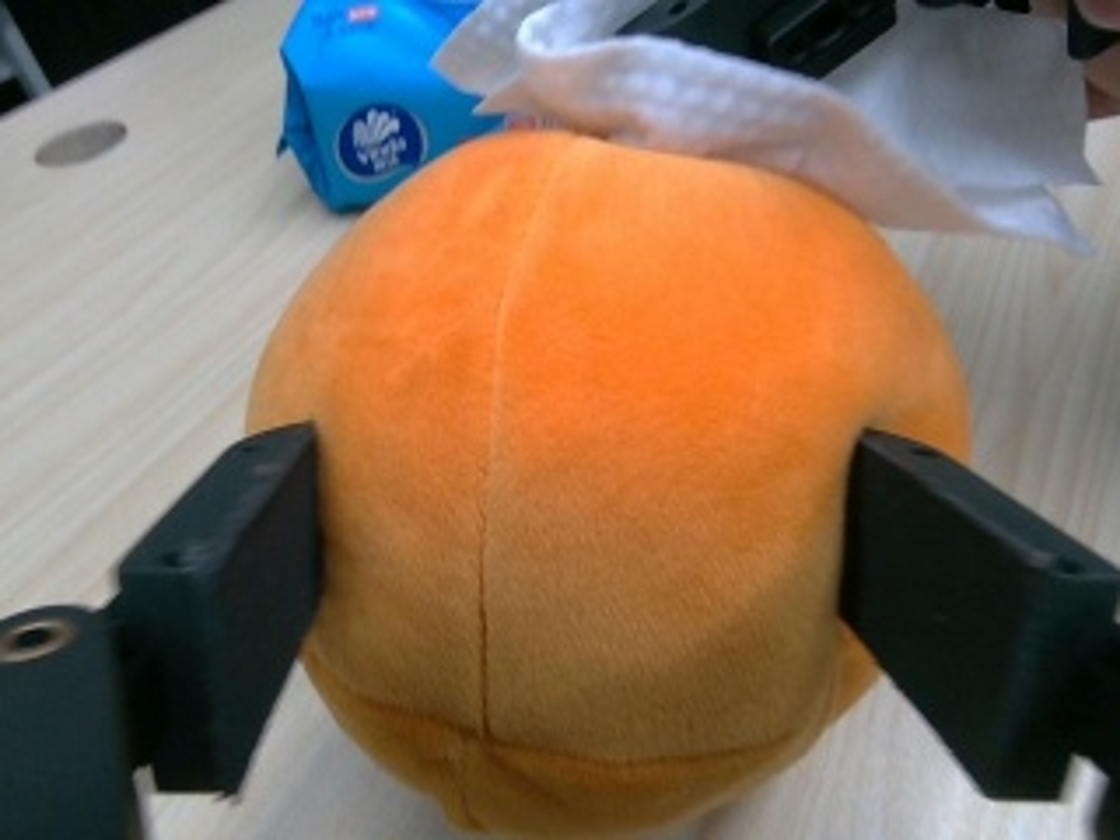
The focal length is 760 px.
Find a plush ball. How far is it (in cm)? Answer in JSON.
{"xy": [603, 341], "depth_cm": 7.9}
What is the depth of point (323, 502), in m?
0.088
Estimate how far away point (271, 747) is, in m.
0.171
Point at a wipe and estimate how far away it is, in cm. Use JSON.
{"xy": [936, 131], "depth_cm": 12.1}
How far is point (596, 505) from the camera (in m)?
0.077
